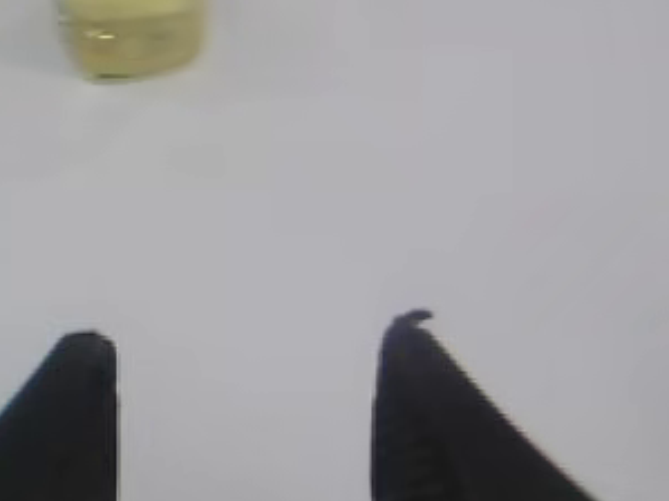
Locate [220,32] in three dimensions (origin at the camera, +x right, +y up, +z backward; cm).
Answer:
(-4.9, 9.5, -47.1)

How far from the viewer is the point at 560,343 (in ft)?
1.36

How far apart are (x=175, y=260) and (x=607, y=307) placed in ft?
0.53

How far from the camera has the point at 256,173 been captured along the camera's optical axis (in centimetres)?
43.5

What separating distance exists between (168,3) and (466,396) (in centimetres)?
34.1

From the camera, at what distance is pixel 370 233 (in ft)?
1.40

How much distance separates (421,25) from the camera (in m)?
0.49

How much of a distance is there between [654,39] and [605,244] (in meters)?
0.12

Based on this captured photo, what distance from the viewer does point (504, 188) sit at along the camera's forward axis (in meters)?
0.45

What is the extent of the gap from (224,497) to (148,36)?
0.18 meters

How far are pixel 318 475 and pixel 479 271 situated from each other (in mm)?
103

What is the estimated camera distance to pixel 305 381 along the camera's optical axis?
15.38 inches

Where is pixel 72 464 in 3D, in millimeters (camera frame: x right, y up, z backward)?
(-22, -18, -94)

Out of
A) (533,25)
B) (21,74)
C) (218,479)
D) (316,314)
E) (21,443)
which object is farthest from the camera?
(533,25)

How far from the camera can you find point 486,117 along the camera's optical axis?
18.40 inches

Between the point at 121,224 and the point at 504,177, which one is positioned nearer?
the point at 121,224

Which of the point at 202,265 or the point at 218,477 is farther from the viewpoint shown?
the point at 202,265

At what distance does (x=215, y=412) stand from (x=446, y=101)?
17.2cm

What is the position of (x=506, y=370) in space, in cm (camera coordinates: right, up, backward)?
(6.0, -4.1, -40.6)

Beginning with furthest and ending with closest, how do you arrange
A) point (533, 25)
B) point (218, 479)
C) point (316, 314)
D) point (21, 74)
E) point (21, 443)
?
point (533, 25) > point (21, 74) > point (316, 314) > point (218, 479) > point (21, 443)

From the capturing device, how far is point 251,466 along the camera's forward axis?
1.221ft

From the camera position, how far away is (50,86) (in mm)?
442

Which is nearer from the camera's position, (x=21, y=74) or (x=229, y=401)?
(x=229, y=401)
